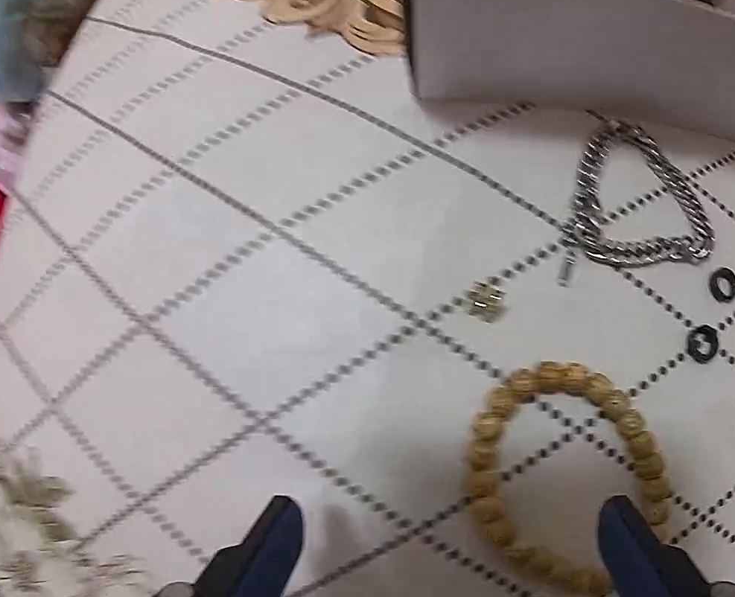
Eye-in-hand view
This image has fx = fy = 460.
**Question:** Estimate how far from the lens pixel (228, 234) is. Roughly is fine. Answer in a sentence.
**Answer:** The camera depth at pixel (228, 234) is 167 millimetres.

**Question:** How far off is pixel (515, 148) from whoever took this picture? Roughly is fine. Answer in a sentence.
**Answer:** The range from the camera to pixel (515, 148) is 161 millimetres.

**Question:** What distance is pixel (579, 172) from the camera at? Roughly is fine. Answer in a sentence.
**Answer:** The distance from the camera to pixel (579, 172) is 155 millimetres.

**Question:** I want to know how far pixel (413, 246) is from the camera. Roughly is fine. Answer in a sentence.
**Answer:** The estimated depth of pixel (413, 246) from the camera is 156 millimetres.

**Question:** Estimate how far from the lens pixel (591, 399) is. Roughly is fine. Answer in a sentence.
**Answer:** In camera coordinates, pixel (591, 399) has a depth of 133 millimetres.

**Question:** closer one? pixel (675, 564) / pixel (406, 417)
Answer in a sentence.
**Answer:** Comparing pixel (675, 564) and pixel (406, 417), the smaller distance from the camera belongs to pixel (675, 564).

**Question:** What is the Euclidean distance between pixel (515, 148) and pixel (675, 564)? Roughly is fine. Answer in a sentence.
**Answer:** The straight-line distance between pixel (515, 148) and pixel (675, 564) is 147 millimetres.

